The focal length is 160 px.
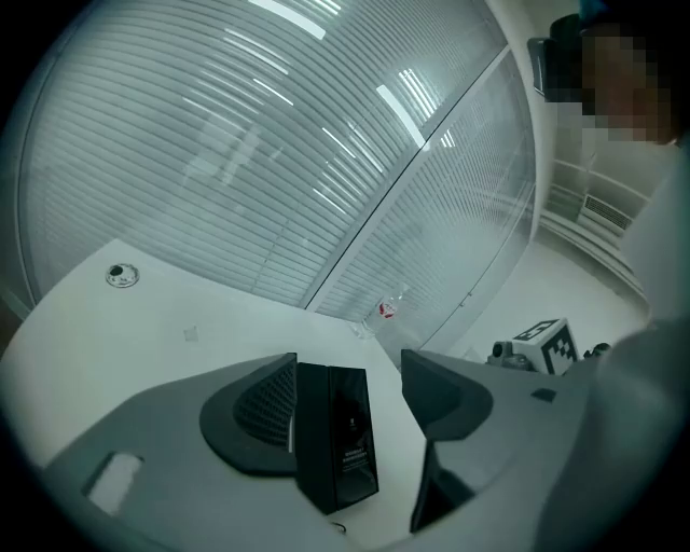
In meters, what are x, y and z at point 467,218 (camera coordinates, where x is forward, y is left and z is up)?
(0.629, -0.558, 0.265)

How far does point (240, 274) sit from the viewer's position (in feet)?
1.223

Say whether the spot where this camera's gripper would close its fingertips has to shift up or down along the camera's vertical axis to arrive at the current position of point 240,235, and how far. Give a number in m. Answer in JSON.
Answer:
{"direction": "up", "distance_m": 0.145}

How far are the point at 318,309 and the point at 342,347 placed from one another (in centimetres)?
15.8

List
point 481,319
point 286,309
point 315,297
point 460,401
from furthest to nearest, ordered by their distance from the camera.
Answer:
point 481,319 > point 315,297 > point 286,309 > point 460,401

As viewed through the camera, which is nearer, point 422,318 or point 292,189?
point 292,189

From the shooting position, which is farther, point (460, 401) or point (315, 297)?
point (315, 297)

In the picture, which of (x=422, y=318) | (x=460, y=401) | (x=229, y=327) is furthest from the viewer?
(x=422, y=318)

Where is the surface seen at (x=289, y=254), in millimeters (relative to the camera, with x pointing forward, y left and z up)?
(407, 148, 54)

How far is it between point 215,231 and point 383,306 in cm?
49.4

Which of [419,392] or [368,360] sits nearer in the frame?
[419,392]

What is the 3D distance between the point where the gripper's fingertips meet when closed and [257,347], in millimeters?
258

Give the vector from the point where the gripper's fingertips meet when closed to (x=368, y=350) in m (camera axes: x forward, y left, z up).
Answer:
(0.397, -0.064, -0.196)

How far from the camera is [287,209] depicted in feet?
1.141

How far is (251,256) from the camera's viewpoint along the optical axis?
36.4cm

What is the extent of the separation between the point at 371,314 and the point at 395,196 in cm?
36.6

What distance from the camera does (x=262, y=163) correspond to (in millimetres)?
273

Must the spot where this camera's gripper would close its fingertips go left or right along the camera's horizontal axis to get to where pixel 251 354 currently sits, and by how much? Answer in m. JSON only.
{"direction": "left", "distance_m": 0.181}

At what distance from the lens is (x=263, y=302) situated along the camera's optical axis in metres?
0.388

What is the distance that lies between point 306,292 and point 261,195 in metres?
0.295

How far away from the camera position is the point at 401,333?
90.9cm

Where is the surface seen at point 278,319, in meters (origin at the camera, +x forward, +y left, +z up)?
(0.376, 0.167, -0.109)

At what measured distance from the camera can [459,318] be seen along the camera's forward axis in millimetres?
1272

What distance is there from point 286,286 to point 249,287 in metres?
0.101

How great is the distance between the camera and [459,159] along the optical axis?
445 mm

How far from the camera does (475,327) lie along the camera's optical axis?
163.8cm

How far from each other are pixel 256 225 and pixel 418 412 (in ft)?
1.334
